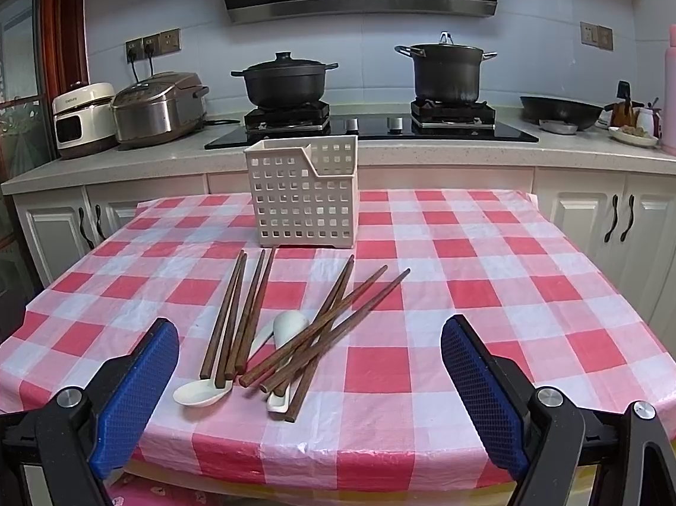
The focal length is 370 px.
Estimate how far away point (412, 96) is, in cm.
121.1
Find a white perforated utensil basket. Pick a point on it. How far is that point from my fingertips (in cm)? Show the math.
Where the fingertips would meet: pixel (313, 327), depth ≈ 12.9 cm
White perforated utensil basket: pixel (303, 181), depth ≈ 48.6 cm
Ahead = object depth − fingertip depth = 48.6 − 12.9 = 35.7 cm
Right of the fingertips ≈ -1.1 cm
Down from the fingertips ≈ -9.7 cm
Distance = √(ahead² + right² + down²) = √(35.7² + (-1.1)² + (-9.7)²) = 37.0 cm
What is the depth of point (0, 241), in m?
1.019
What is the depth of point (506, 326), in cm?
32.5
